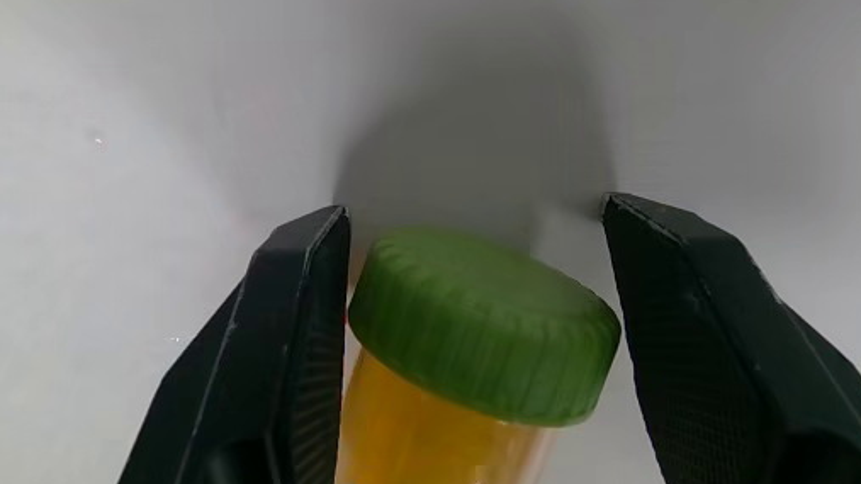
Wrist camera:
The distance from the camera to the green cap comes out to 80 mm.
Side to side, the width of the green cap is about 34 mm.
